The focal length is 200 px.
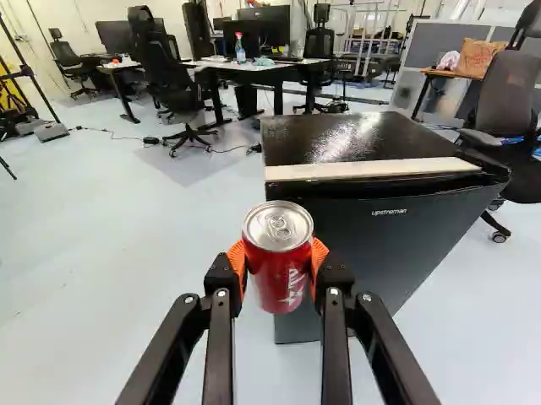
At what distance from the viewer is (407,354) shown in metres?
0.091

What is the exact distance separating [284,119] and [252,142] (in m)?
2.017

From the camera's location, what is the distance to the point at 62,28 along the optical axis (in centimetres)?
381.5

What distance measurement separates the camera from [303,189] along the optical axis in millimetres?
367

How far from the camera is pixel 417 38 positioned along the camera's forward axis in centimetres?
247.1

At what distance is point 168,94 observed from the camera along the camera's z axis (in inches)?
72.58

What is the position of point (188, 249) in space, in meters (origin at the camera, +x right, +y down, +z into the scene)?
(-0.564, 0.240, 1.251)

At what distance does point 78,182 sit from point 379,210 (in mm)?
2571

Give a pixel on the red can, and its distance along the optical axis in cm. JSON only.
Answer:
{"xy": [279, 264], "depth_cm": 15.0}

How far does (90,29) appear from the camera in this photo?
13.632 feet

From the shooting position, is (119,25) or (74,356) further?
(119,25)

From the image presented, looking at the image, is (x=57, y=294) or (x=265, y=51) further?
(x=265, y=51)

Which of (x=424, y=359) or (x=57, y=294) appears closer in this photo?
(x=424, y=359)

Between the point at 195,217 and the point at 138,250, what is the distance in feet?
1.323

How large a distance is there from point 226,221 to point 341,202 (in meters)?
1.186

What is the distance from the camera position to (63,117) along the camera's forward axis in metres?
3.497

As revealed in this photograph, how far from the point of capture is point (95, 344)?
854mm

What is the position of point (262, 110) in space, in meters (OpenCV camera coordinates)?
(-0.291, -1.763, 3.556)
